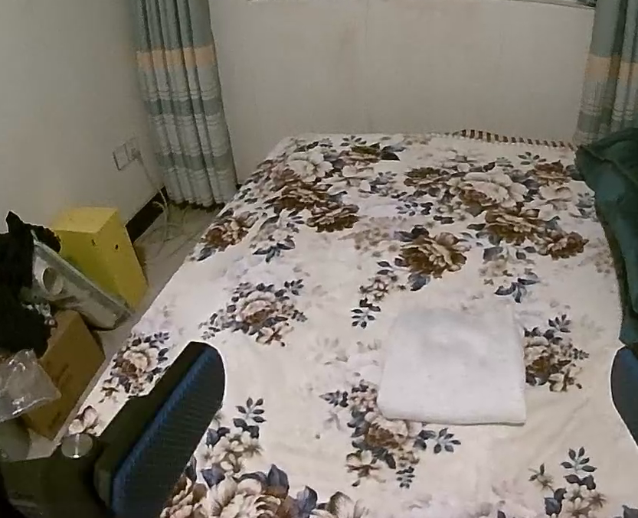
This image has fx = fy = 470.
Q: Quick one: how much further out is point 243,296 than point 487,470? (Unit: millimetres)
A: roughly 416mm
Q: Tell me how far into the scene point 240,118 sits, measured from the camera. (Unit: millimetres)
A: roughly 2067mm
Q: Which sits in front relative to the camera, point 148,191 or point 290,434?
A: point 290,434
Q: Is point 407,500 in front of point 102,269, as seen from the camera? True or false?
A: true
Q: Tell me how far it is between point 407,500 and point 148,191. (Unit: millimetres)
A: roughly 1979mm
Q: Estimate the distance that separates point 102,269 and point 487,470. (Unit: millimetres)
A: roughly 1484mm
